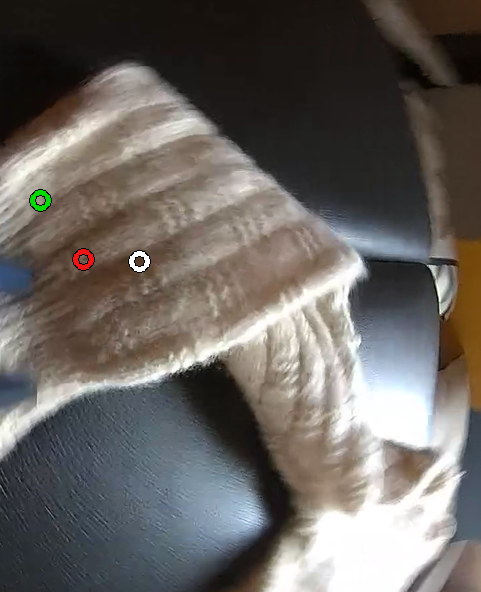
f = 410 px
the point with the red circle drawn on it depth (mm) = 105
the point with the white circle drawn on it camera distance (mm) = 108
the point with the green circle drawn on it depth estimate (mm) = 102
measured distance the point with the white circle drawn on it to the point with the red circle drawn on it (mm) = 15
